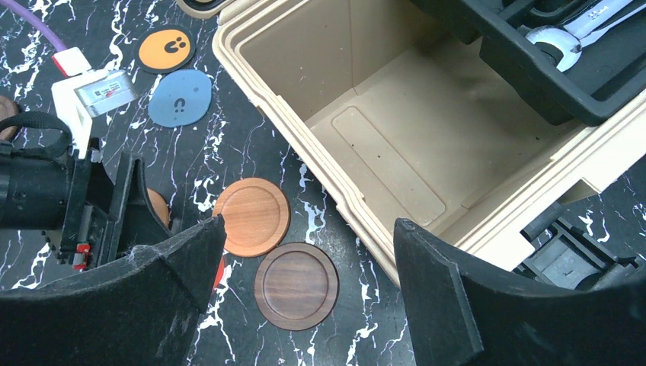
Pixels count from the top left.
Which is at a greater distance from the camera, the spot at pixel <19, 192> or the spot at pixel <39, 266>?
The spot at pixel <39, 266>.
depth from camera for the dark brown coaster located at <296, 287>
Approximately 34.4 cm.
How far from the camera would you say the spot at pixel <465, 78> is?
Approximately 39.4 cm.
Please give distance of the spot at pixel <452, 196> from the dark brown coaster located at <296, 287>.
Approximately 19.3 cm.
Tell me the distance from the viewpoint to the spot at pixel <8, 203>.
Approximately 22.2 cm.
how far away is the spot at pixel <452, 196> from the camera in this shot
Approximately 35.8 cm.
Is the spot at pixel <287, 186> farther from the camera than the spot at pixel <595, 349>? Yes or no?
Yes.
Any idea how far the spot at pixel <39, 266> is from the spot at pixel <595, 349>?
Approximately 50.8 cm.
